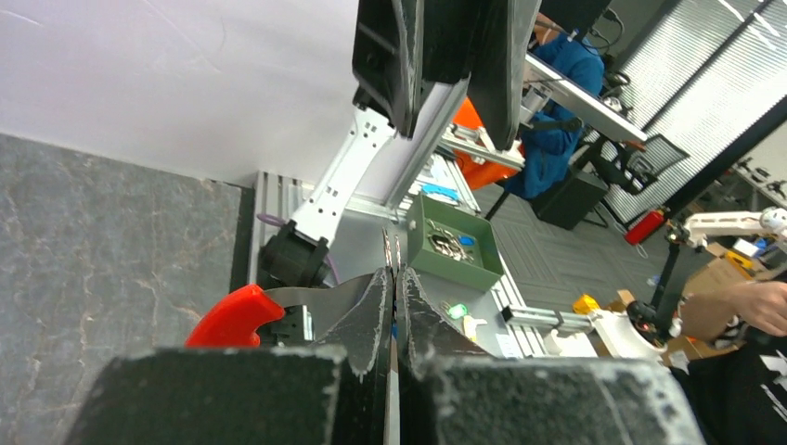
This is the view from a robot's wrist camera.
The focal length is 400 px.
Question: Compared with the spot now at the image centre, does the red fire extinguisher slip out of the picture later or earlier when the camera turns right?
Answer: later

Question: If I push the red fire extinguisher from its right side, will it move toward the centre or away from the centre of the photo?
Answer: toward the centre

